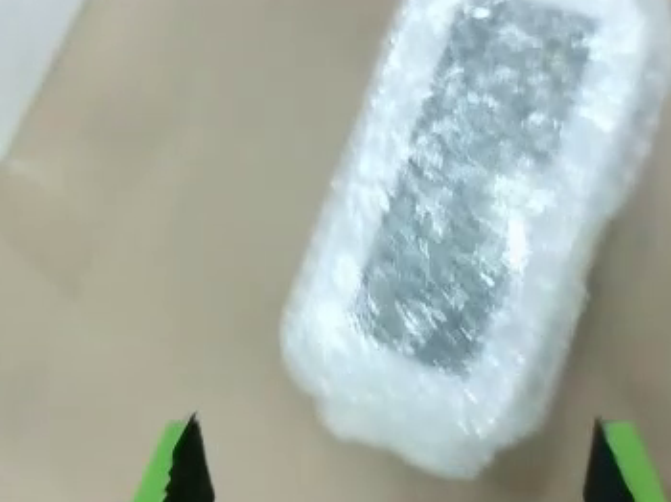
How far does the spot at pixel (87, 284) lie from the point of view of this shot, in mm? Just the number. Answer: 308
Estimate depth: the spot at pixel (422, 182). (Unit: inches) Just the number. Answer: 8
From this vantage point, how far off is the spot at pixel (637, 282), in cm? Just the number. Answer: 22
